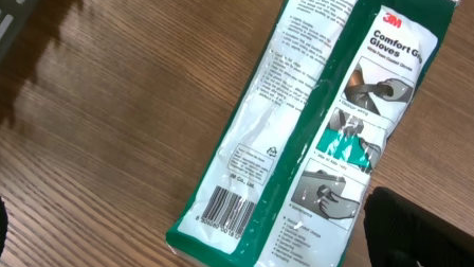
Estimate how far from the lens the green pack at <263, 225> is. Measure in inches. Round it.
11 inches
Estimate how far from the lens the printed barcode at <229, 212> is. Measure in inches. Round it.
11 inches
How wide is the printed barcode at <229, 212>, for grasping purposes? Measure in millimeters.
36 millimeters
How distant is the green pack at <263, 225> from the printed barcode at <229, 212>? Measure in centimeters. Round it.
3 centimeters
